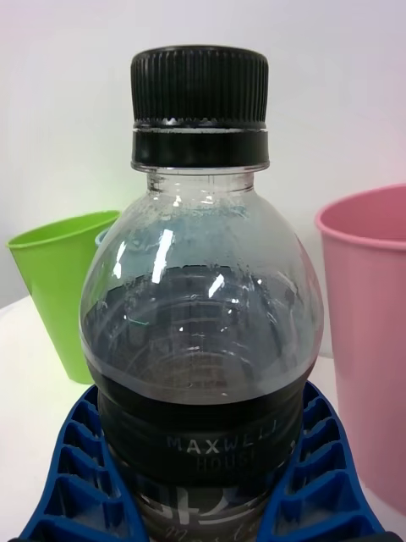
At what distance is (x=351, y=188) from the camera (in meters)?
0.338

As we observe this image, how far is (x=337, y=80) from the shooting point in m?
0.306

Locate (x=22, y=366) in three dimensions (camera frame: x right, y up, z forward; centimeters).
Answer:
(-30.7, -16.1, 57.2)

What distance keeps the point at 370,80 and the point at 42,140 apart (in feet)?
1.863

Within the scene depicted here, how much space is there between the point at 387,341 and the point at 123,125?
446 mm

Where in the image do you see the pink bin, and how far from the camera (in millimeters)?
[369, 340], 213 millimeters

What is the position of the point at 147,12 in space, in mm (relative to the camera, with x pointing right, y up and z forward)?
(-62, 311, 391)

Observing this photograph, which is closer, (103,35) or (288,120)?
(288,120)

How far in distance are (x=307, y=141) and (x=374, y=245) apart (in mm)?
204

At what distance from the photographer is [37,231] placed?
0.512 metres

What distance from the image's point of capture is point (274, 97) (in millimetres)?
345

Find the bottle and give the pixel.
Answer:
(204, 322)

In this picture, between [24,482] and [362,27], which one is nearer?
[362,27]

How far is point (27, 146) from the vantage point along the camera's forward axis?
2.188ft

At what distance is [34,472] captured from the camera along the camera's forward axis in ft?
1.173

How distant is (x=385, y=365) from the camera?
0.689ft

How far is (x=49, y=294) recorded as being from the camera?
433 millimetres

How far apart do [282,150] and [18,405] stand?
1.610 ft

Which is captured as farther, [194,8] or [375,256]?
[194,8]
